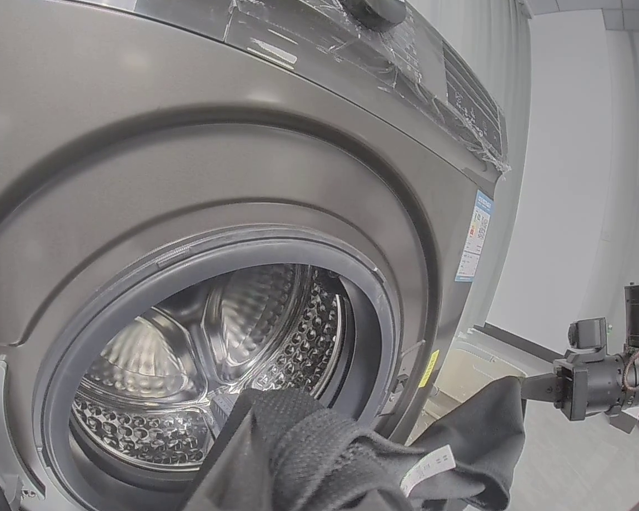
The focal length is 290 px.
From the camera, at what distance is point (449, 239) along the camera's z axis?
0.302m

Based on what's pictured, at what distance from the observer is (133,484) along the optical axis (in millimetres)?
206

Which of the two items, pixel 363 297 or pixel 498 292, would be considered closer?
pixel 363 297

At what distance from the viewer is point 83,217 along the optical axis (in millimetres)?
109

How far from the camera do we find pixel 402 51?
7.26 inches

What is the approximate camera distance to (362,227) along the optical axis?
22.8 cm

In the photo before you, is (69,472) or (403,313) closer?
(69,472)

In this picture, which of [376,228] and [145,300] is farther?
[376,228]

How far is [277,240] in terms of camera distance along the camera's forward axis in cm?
17.6

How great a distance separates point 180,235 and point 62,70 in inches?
3.96

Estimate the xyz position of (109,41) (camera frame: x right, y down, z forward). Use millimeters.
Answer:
(-89, -96, 86)

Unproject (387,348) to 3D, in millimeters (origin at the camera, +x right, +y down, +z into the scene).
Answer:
(71, 96, 292)

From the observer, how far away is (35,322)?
0.338ft

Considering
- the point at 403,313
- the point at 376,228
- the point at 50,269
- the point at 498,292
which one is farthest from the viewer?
the point at 498,292

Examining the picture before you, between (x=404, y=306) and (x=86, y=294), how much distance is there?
27.6 centimetres

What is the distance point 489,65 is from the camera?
4.602 feet

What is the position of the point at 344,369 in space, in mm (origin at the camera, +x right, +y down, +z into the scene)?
(33, 141, 347)

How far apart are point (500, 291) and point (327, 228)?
2.478 m

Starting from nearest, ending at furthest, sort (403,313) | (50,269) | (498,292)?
(50,269) → (403,313) → (498,292)

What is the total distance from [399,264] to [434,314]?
0.105 metres

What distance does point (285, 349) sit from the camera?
0.572 metres

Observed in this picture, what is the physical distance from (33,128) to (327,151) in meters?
0.165

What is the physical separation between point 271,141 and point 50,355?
0.573ft
